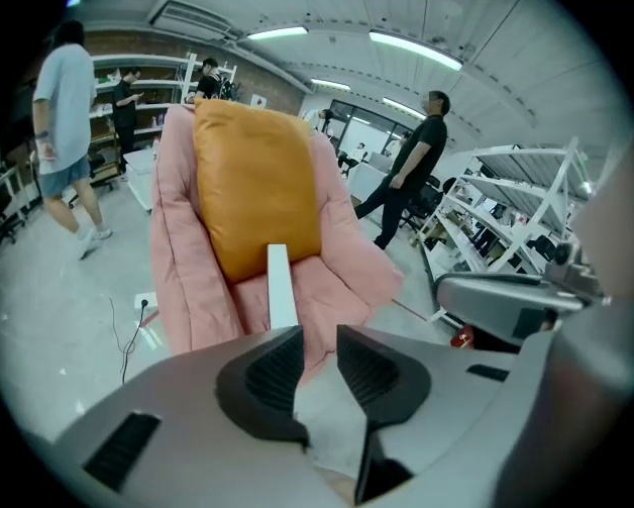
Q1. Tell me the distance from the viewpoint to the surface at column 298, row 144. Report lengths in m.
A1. 0.412 m

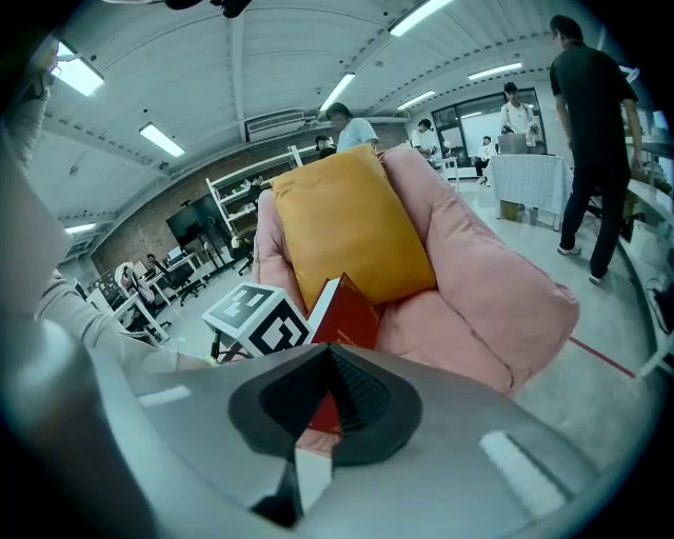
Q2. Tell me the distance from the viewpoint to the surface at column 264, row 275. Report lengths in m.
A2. 0.420 m

